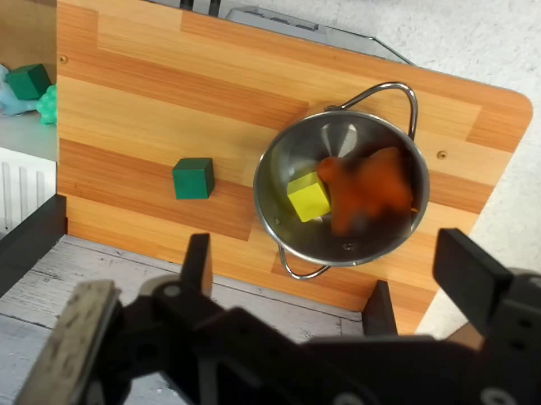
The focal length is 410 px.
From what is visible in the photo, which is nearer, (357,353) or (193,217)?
(357,353)

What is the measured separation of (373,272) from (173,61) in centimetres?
26.7

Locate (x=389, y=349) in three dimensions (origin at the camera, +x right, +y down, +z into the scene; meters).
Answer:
(0.027, 0.033, 0.094)

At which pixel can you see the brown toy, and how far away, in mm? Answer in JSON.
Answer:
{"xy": [378, 188], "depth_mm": 325}

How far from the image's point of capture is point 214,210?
1.300ft

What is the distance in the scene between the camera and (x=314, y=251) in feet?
1.11

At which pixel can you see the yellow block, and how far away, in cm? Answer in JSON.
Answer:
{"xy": [309, 199], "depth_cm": 34.3}

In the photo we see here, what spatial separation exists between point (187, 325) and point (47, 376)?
1.17 inches

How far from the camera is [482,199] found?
1.187ft

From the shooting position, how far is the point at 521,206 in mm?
896

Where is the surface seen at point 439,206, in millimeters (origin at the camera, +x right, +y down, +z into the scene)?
(149, 4, 369)

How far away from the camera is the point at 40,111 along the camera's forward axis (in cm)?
43.6

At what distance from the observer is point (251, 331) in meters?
0.09

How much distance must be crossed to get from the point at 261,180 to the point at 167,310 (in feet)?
0.70

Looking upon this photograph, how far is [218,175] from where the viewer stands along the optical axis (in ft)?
1.24

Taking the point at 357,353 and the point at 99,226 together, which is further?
the point at 99,226

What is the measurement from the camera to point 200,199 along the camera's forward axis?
36.4 centimetres

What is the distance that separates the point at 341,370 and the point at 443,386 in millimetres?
22

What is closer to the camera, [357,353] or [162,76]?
[357,353]
